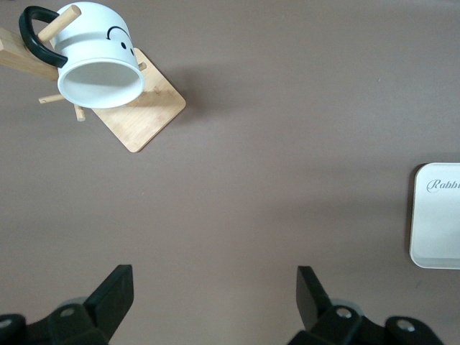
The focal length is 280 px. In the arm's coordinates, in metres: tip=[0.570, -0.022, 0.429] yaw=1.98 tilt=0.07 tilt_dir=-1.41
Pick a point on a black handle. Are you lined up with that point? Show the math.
Black handle: pixel (34, 12)
Spot straight below the gripper: (241, 190)
Offset right in the picture ≈ -0.201 m
Offset up in the picture ≈ 0.226 m
Picture right, in the arm's axes = (cos(yaw), sin(yaw)) = (cos(1.98), sin(1.98)) = (-0.398, 0.917)
Picture up, in the arm's axes = (-sin(yaw), cos(yaw)) = (-0.917, -0.398)
Move = offset right × picture right + offset up × picture up = -0.201 × (-0.398, 0.917) + 0.226 × (-0.917, -0.398) = (-0.127, -0.274) m
Goal = tip + move = (0.570, -0.022) + (-0.127, -0.274) = (0.443, -0.296) m
Length of the move = √((-0.127)² + (-0.274)²) = 0.302 m
Lined up (within 0.02 m)? 0.302 ≥ 0.02, so no
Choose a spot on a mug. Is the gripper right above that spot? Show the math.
Mug: pixel (101, 77)
Spot straight below the gripper: (241, 190)
Offset right in the picture ≈ -0.164 m
Offset up in the picture ≈ 0.175 m
Picture right, in the arm's axes = (cos(yaw), sin(yaw)) = (cos(1.98), sin(1.98)) = (-0.398, 0.917)
Picture up, in the arm's axes = (-sin(yaw), cos(yaw)) = (-0.917, -0.398)
Move = offset right × picture right + offset up × picture up = -0.164 × (-0.398, 0.917) + 0.175 × (-0.917, -0.398) = (-0.095, -0.220) m
Goal = tip + move = (0.570, -0.022) + (-0.095, -0.220) = (0.475, -0.242) m
Length of the move = √((-0.095)² + (-0.220)²) = 0.240 m
Lined up (within 0.02 m)? 0.240 ≥ 0.02, so no
